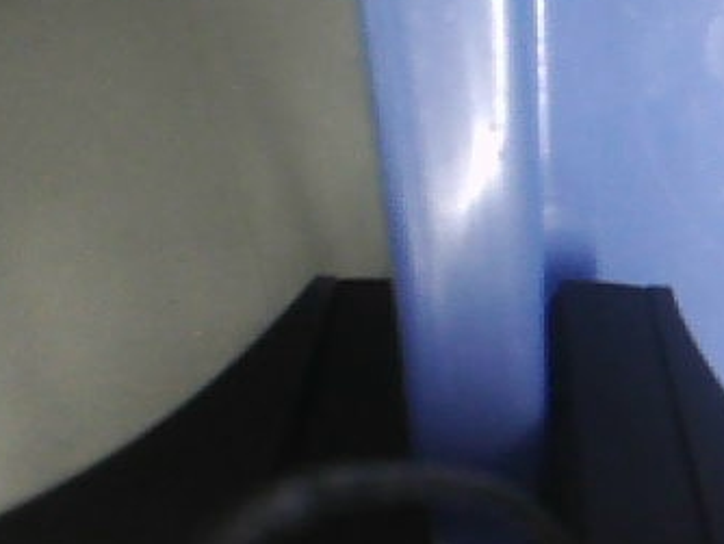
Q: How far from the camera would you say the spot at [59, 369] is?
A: 99 centimeters
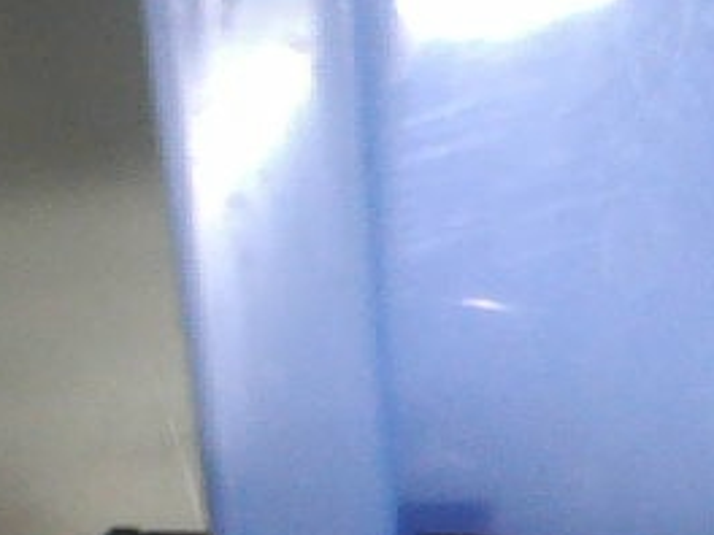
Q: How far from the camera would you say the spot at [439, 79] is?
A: 12 centimeters
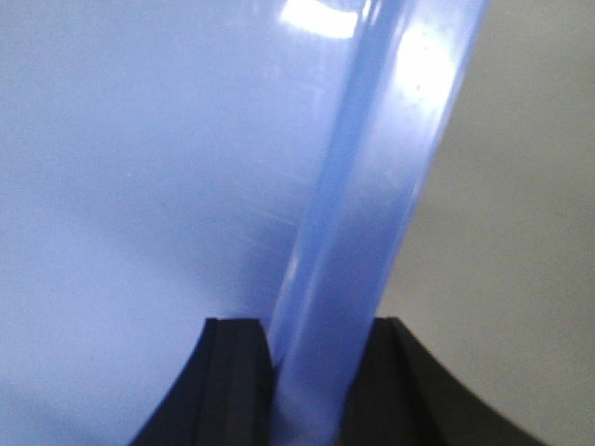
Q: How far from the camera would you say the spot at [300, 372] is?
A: 9 centimeters
